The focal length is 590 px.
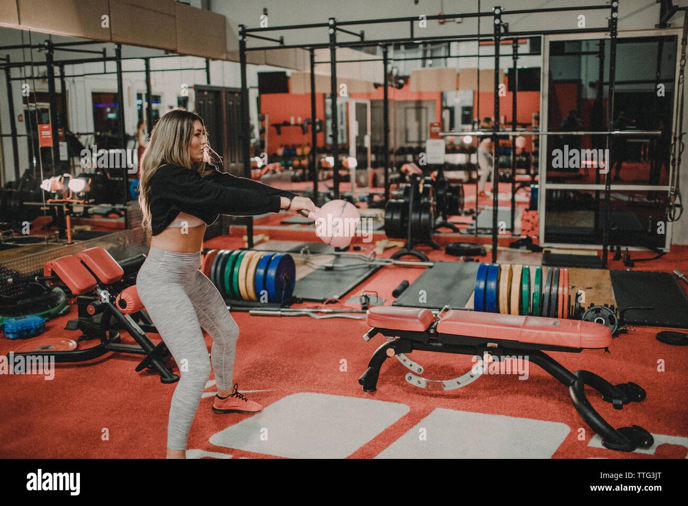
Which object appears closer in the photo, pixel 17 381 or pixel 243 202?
pixel 243 202

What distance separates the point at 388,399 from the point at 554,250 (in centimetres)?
450

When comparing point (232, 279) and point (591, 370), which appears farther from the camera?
point (232, 279)

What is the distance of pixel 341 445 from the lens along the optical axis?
2803 mm

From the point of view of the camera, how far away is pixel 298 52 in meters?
9.67

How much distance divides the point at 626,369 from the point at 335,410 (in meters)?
1.92

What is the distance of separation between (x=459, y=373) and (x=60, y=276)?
260 cm

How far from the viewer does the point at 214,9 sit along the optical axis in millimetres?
8289

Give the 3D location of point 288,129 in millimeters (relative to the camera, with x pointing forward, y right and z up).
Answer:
(15086, -1422, 3177)

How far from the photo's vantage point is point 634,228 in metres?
7.29

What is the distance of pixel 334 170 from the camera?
6484mm

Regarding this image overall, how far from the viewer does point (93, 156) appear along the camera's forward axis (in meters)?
7.47

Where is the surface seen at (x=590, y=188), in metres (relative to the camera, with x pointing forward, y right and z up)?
(7.06, 2.97, 0.77)

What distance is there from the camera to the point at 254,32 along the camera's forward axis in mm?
8711

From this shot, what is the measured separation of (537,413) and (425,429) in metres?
0.64

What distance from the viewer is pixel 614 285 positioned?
515 cm

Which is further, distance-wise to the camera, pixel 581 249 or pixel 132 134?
pixel 132 134

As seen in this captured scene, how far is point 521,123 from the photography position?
1202cm

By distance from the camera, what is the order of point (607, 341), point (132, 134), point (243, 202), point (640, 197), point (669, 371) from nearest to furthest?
point (243, 202) < point (607, 341) < point (669, 371) < point (640, 197) < point (132, 134)

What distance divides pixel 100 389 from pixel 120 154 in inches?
191

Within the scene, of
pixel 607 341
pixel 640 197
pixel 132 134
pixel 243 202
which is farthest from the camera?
pixel 132 134

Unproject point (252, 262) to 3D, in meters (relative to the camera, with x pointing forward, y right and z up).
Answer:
(5.16, -0.80, -0.08)
